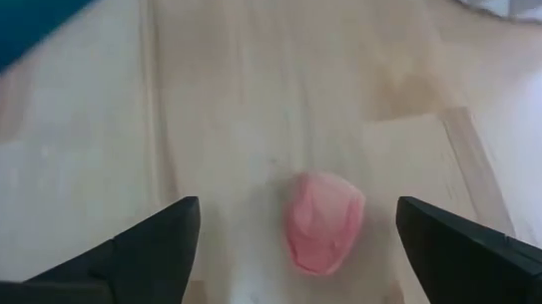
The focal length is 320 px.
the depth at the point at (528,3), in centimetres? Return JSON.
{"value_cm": 12.4}
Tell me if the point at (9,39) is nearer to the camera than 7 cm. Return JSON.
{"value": false}
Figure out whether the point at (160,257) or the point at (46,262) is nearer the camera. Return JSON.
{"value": "point at (160,257)"}
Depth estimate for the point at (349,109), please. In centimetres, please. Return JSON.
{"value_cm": 12.7}
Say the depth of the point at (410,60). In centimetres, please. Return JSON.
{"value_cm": 13.3}
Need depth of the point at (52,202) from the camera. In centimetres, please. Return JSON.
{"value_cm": 12.2}
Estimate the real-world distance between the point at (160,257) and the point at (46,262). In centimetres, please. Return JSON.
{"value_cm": 7.0}
